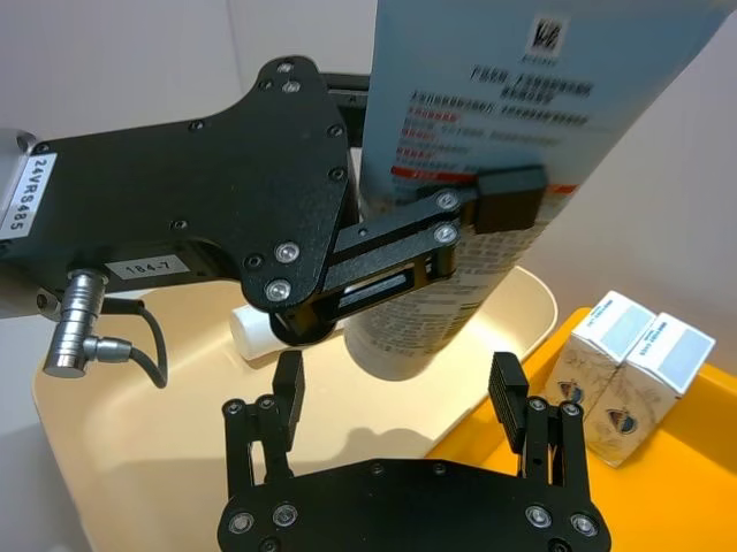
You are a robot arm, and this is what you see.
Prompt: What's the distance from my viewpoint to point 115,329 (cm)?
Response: 36.5

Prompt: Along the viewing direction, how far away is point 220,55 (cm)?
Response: 62.4

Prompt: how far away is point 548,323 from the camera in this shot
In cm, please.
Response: 37.0

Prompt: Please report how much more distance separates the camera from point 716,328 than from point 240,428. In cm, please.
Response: 18.7

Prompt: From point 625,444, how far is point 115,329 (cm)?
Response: 39.5

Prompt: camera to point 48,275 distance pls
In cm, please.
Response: 11.7

